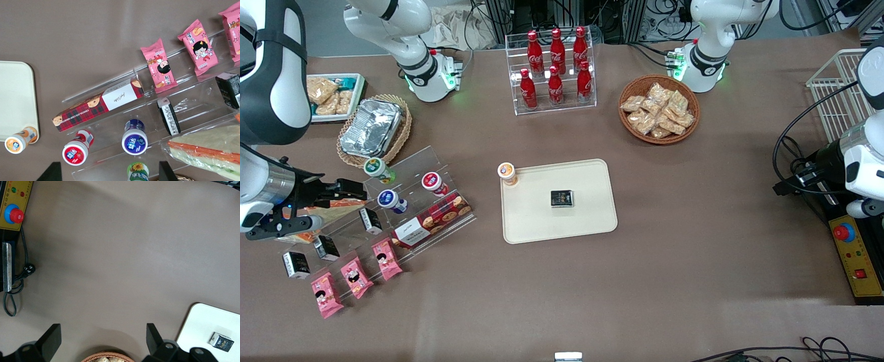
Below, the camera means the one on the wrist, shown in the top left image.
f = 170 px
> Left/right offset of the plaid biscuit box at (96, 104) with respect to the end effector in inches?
left: 2.1
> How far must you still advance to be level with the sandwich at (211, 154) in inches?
5.3
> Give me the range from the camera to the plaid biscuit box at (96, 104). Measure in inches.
15.7
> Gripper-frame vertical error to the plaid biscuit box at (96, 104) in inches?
up: 0.9
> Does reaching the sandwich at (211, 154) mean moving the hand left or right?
right
